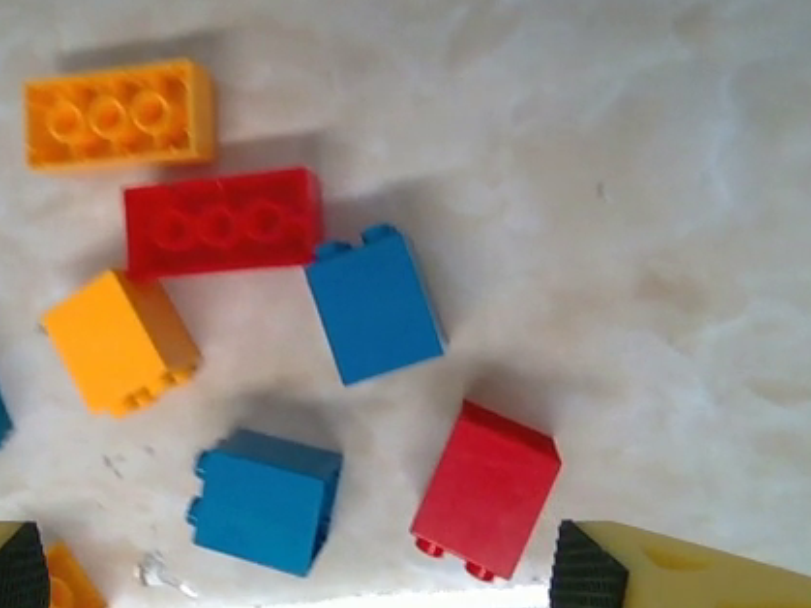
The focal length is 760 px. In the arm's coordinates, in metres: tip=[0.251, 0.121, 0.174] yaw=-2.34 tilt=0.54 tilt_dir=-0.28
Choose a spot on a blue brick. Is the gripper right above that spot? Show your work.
Blue brick: at (366, 287)
Where the gripper would land: (432, 386)
Gap right in the picture ≈ -0.016 m
Gap up in the picture ≈ 0.033 m
Picture right, in the arm's axes = (cos(yaw), sin(yaw)) = (cos(-2.34), sin(-2.34)) = (-0.696, -0.718)
Picture up, in the arm's axes = (-sin(yaw), cos(yaw)) = (0.718, -0.696)
Move = gap right × picture right + gap up × picture up = -0.016 × (-0.696, -0.718) + 0.033 × (0.718, -0.696) = (0.035, -0.011) m
Target = tip + move = (0.251, 0.121) + (0.035, -0.011) = (0.286, 0.110) m
Distance to move = √(0.035² + (-0.011)²) = 0.037 m
Lined up (within 0.02 m)? 0.037 ≥ 0.02, so no
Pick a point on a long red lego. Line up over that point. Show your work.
Long red lego: at (492, 485)
Where the gripper would land: (432, 386)
Gap right in the picture ≈ 0.020 m
Gap up in the picture ≈ -0.024 m
Picture right, in the arm's axes = (cos(yaw), sin(yaw)) = (cos(-2.34), sin(-2.34)) = (-0.696, -0.718)
Picture up, in the arm's axes = (-sin(yaw), cos(yaw)) = (0.718, -0.696)
Move = gap right × picture right + gap up × picture up = 0.020 × (-0.696, -0.718) + (-0.024) × (0.718, -0.696) = (-0.031, 0.002) m
Target = tip + move = (0.251, 0.121) + (-0.031, 0.002) = (0.220, 0.123) m
Distance to move = √((-0.031)² + 0.002²) = 0.031 m
Lined up before the move (within 0.02 m)? 0.031 ≥ 0.02, so no
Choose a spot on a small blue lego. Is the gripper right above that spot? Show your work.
Small blue lego: at (264, 506)
Where the gripper would land: (432, 386)
Gap right in the picture ≈ -0.048 m
Gap up in the picture ≈ -0.034 m
Picture right, in the arm's axes = (cos(yaw), sin(yaw)) = (cos(-2.34), sin(-2.34)) = (-0.696, -0.718)
Picture up, in the arm's axes = (-sin(yaw), cos(yaw)) = (0.718, -0.696)
Move = gap right × picture right + gap up × picture up = -0.048 × (-0.696, -0.718) + (-0.034) × (0.718, -0.696) = (0.009, 0.058) m
Target = tip + move = (0.251, 0.121) + (0.009, 0.058) = (0.260, 0.179) m
Distance to move = √(0.009² + 0.058²) = 0.059 m
Lined up (within 0.02 m)? 0.059 ≥ 0.02, so no
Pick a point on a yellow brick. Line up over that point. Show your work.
Yellow brick: at (122, 339)
Where the gripper would land: (432, 386)
Gap right in the picture ≈ -0.095 m
Gap up in the picture ≈ 0.016 m
Picture right, in the arm's axes = (cos(yaw), sin(yaw)) = (cos(-2.34), sin(-2.34)) = (-0.696, -0.718)
Picture up, in the arm's axes = (-sin(yaw), cos(yaw)) = (0.718, -0.696)
Move = gap right × picture right + gap up × picture up = -0.095 × (-0.696, -0.718) + 0.016 × (0.718, -0.696) = (0.078, 0.057) m
Target = tip + move = (0.251, 0.121) + (0.078, 0.057) = (0.329, 0.178) m
Distance to move = √(0.078² + 0.057²) = 0.097 m
Lined up before the move (within 0.02 m)? 0.097 ≥ 0.02, so no
